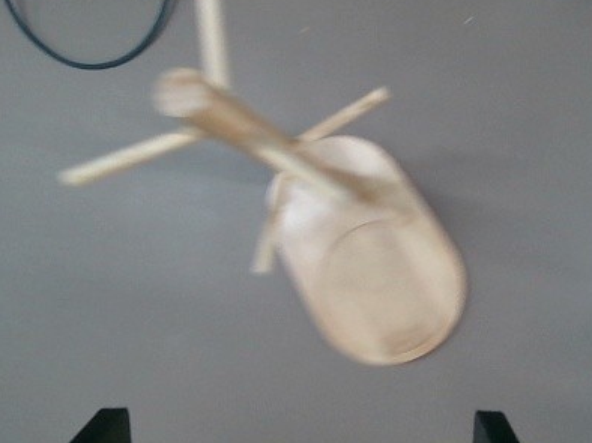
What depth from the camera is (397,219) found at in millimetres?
521

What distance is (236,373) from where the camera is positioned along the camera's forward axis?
1.833ft

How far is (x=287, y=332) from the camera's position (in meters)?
0.548

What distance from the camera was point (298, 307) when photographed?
547 mm

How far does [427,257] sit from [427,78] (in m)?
0.165

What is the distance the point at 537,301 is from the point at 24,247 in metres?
0.513

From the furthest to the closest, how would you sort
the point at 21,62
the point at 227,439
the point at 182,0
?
the point at 21,62, the point at 182,0, the point at 227,439

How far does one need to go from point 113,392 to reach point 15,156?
0.887 ft

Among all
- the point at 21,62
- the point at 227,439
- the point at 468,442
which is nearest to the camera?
the point at 468,442

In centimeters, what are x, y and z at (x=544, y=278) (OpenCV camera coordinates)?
(21.6, 5.0, 49.1)

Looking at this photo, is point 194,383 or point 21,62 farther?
point 21,62

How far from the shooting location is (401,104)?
535 millimetres

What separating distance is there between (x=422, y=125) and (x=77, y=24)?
38.2 cm

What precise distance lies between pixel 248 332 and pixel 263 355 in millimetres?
26

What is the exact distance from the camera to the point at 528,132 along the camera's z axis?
50.4 centimetres

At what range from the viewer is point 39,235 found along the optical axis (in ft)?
2.050

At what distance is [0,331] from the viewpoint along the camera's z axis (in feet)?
2.061

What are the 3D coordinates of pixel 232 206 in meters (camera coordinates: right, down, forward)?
(-0.061, -0.014, 0.572)

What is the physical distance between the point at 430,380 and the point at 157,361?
265 millimetres

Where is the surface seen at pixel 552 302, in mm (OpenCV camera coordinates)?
(222, 70, 489)

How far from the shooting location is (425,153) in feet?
1.725

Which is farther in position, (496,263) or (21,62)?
(21,62)

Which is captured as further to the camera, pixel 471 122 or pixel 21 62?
pixel 21 62
